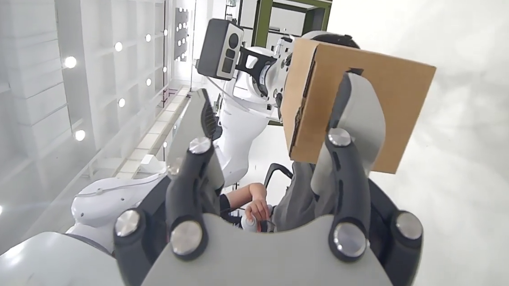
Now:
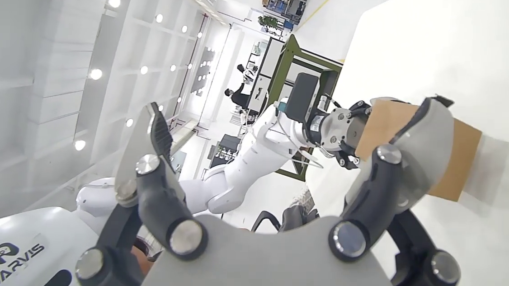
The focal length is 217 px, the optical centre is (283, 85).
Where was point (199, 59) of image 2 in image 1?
[173, 22]
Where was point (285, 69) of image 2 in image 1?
[267, 16]
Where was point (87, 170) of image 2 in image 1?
[95, 155]
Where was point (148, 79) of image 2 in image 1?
[126, 55]
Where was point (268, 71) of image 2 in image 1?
[248, 22]
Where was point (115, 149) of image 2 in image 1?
[117, 131]
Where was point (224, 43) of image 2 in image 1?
out of view
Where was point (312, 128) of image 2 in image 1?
moved
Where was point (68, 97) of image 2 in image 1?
[50, 93]
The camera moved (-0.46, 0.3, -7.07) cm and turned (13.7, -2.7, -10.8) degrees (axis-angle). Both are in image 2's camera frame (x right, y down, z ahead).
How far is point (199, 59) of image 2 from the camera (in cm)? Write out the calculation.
In image 1: (173, 22)
Lens distortion: small
Corrected for the turn = (173, 22) rotated by (-13.7, 2.7, 10.8) degrees = (198, 59)
Disparity in x = 198 - 199 = -1 px, too small to triangulate
Depth ≈ 528.5 cm
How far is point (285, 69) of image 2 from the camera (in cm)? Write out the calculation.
In image 1: (267, 16)
Lens distortion: small
Corrected for the turn = (267, 16) rotated by (-13.7, 2.7, 10.8) degrees = (286, 69)
Disparity in x = 286 - 285 = 1 px, too small to triangulate
Depth ≈ 102.9 cm
